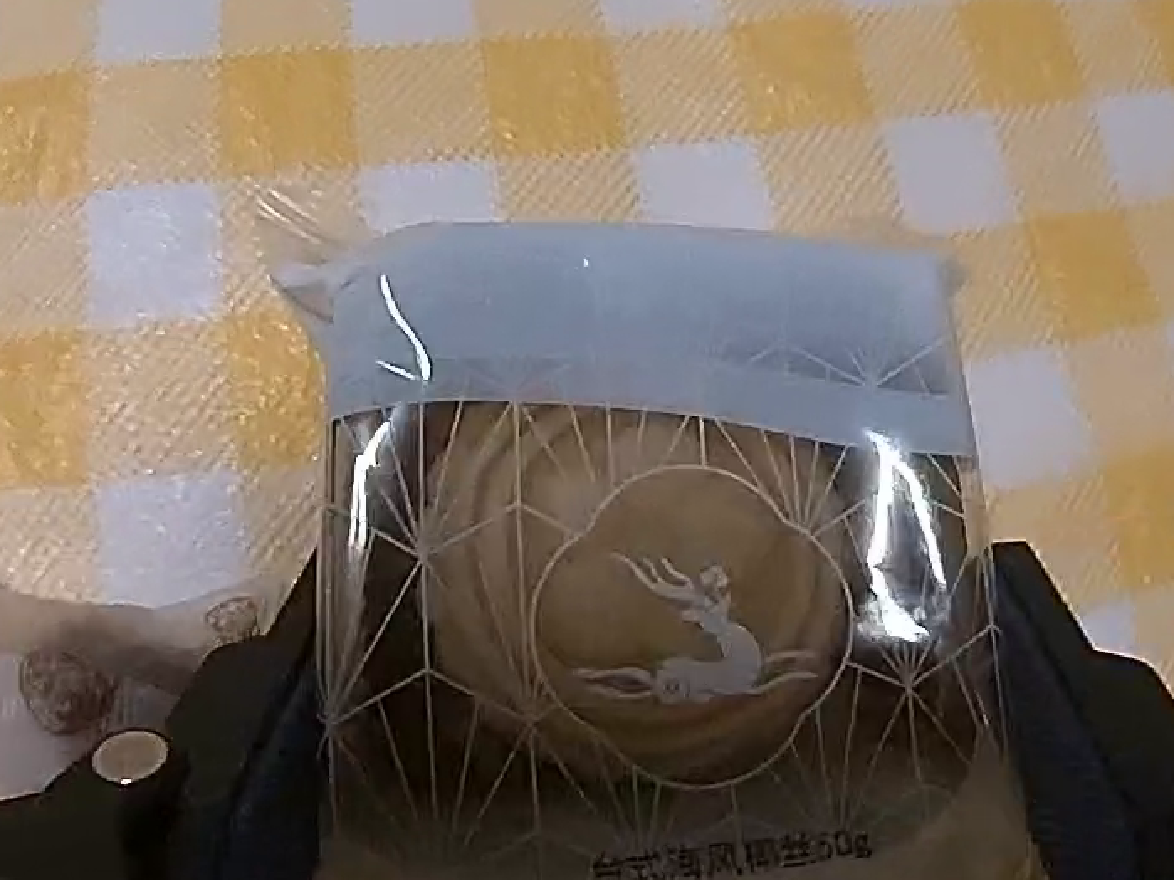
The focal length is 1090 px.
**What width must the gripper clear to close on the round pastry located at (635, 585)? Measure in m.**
0.039 meters

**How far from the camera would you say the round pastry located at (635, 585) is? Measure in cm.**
9.5 centimeters

